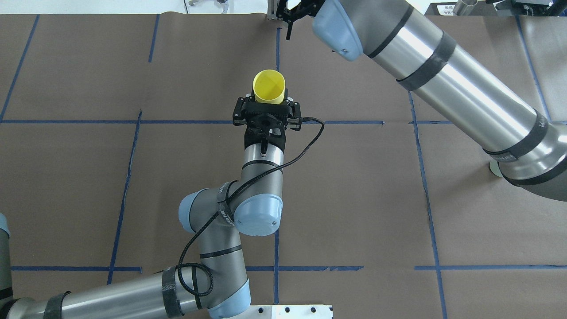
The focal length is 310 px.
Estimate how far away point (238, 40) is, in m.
0.998
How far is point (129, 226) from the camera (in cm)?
78.9
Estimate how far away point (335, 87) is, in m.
0.940
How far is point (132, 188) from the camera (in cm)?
82.2
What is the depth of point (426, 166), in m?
0.854
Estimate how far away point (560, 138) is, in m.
0.392
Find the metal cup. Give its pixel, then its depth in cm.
(463, 8), 107.7 cm
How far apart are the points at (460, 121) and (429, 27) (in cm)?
12.6
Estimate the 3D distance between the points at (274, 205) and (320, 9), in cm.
29.0
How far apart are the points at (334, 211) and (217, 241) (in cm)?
36.8
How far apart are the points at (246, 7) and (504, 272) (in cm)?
118.4
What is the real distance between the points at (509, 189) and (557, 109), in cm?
32.8
